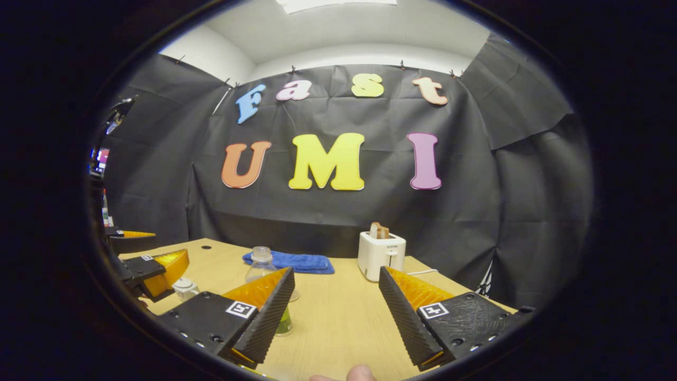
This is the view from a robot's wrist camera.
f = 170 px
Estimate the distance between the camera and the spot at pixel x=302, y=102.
0.903 m
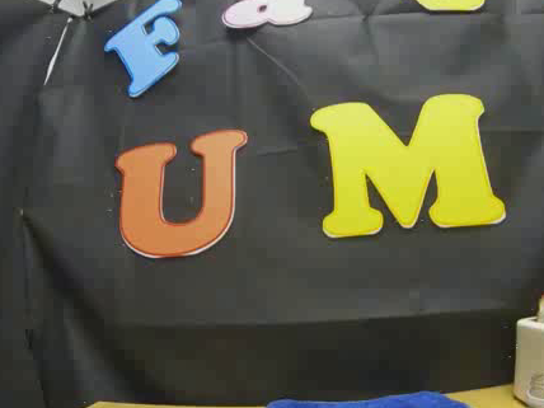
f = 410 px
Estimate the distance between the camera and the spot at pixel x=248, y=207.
0.825 m
